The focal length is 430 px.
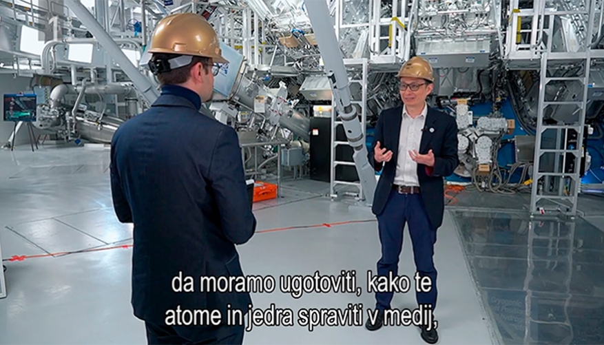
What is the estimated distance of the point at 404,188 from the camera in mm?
2670

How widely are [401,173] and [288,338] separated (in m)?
1.30

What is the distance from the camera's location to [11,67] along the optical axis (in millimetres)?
11078

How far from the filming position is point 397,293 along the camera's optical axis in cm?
342

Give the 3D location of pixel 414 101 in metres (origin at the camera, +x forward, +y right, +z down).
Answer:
(2.61, 0.69, -0.43)

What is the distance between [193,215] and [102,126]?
12.6 m

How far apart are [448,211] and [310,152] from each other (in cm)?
332

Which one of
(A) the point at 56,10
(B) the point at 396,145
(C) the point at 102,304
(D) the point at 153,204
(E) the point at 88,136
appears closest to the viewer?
(D) the point at 153,204

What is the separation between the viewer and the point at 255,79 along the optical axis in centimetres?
716

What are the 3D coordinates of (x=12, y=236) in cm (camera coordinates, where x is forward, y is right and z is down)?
(480, -325, 72)

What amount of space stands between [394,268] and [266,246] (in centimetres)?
195

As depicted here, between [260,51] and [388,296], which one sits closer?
[388,296]

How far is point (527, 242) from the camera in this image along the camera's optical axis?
4.79 meters

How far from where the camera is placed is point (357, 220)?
560 cm

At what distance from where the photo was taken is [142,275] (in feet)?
4.81

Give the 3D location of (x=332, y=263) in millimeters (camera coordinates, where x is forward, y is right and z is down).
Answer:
(4062, 295, 866)

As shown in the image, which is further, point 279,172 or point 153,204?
point 279,172

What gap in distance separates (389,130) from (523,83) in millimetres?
5976

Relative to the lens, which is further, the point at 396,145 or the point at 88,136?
the point at 88,136

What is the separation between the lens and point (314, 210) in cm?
616

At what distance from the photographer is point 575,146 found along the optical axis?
5969 mm

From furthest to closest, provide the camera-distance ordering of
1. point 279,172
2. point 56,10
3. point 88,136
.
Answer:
1. point 88,136
2. point 56,10
3. point 279,172

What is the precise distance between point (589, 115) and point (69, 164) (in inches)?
421
